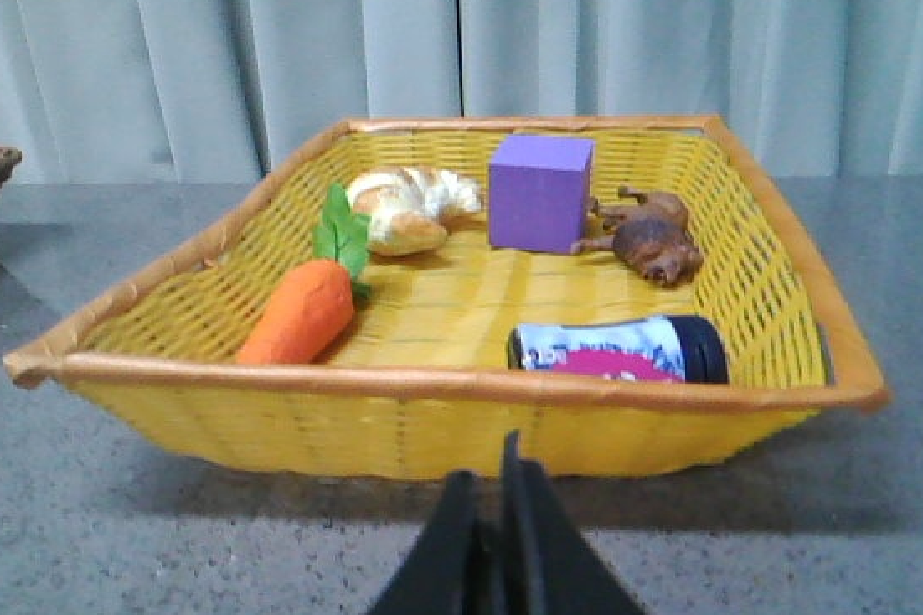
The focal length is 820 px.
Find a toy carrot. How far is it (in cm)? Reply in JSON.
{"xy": [309, 310], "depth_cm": 39.7}
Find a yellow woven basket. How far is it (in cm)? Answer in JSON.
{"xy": [412, 399], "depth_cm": 26.5}
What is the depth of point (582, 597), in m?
0.079
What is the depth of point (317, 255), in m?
0.476
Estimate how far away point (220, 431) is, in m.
0.294
